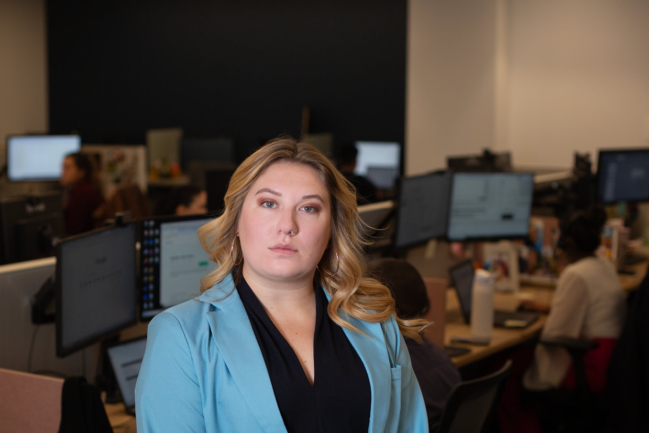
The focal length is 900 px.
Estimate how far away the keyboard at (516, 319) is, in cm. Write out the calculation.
Edge pixels: (493, 315), (538, 317)
Physical size ~ 18.6 cm
Size in pixels = sqrt((538 - 493)**2 + (317 - 315)**2) = 45 px
Depth = focal length * physical size / size in pixels = 900 * 18.6 / 45 = 372.0 cm
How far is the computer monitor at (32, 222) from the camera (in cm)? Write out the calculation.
Edge pixels: (30, 196), (30, 259)
Physical size ~ 23.0 cm
Size in pixels = 259 - 196 = 63 px
Depth = focal length * physical size / size in pixels = 900 * 23.0 / 63 = 328.6 cm
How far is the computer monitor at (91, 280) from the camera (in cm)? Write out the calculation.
Edge pixels: (134, 222), (58, 356)
Physical size ~ 40.4 cm
Size in pixels = sqrt((134 - 58)**2 + (356 - 222)**2) = 154 px
Depth = focal length * physical size / size in pixels = 900 * 40.4 / 154 = 236.1 cm
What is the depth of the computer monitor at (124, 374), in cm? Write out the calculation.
Edge pixels: (110, 346), (130, 412)
Physical size ~ 18.7 cm
Size in pixels = sqrt((130 - 110)**2 + (412 - 346)**2) = 69 px
Depth = focal length * physical size / size in pixels = 900 * 18.7 / 69 = 243.9 cm
